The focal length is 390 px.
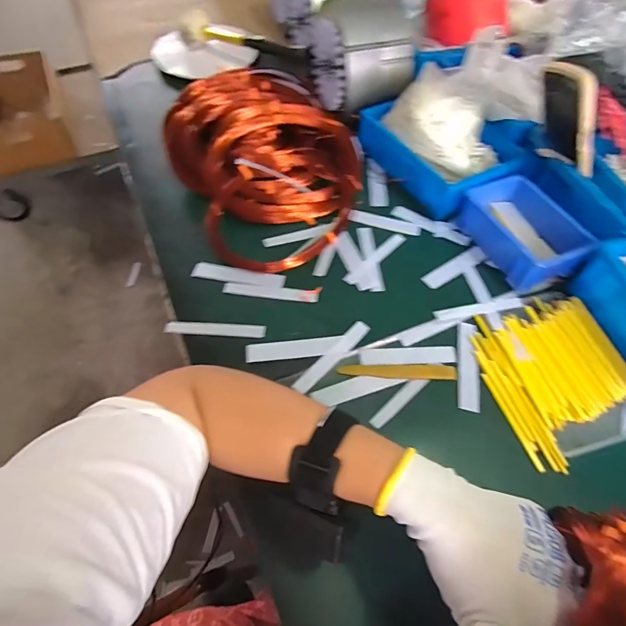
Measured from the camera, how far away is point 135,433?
0.23 m

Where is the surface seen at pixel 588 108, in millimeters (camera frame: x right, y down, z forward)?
(302, -223, 442)

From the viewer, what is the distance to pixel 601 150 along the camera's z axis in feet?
1.74

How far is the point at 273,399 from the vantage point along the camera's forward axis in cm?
30.8

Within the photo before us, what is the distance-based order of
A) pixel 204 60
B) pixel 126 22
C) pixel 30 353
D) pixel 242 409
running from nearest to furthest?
1. pixel 242 409
2. pixel 204 60
3. pixel 126 22
4. pixel 30 353

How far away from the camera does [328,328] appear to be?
444mm

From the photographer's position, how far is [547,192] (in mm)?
522

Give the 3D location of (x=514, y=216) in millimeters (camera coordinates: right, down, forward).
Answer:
(272, -127, 534)

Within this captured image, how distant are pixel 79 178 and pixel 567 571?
1986 mm

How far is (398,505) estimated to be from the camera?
0.24 meters

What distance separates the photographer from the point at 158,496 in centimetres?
21.1

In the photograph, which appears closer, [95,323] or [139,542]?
[139,542]

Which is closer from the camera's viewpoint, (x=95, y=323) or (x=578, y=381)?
(x=578, y=381)

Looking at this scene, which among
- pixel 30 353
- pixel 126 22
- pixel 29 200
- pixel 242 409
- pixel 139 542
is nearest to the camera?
pixel 139 542

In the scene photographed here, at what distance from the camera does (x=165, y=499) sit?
217 mm

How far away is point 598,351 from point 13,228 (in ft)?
6.42

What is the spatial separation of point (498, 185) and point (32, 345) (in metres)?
1.60

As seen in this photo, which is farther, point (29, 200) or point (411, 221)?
point (29, 200)

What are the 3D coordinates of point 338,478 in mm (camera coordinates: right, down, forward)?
(18, 115, 262)

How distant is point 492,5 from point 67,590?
85.3 centimetres

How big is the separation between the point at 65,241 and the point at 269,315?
1425 mm

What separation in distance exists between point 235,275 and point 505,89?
0.43 metres

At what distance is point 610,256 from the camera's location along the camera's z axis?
433mm
